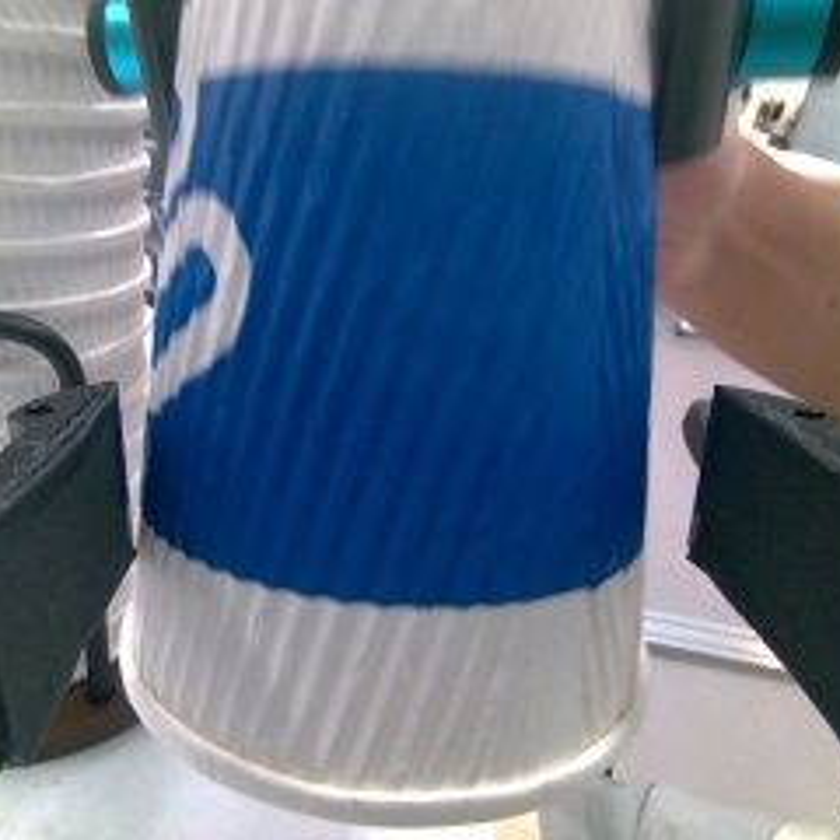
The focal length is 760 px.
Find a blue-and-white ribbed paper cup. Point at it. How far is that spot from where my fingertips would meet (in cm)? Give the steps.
Where the fingertips would meet: at (408, 469), depth ≈ 11.4 cm
Blue-and-white ribbed paper cup: at (390, 435), depth ≈ 7.5 cm
Ahead = object depth − fingertip depth = 7.5 − 11.4 = -3.9 cm
Right of the fingertips ≈ -0.5 cm
Down from the fingertips ≈ -0.6 cm
Distance = √(ahead² + right² + down²) = √((-3.9)² + (-0.5)² + (-0.6)²) = 4.0 cm
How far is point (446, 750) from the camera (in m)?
0.08
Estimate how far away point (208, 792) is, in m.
0.21
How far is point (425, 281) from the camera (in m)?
0.07
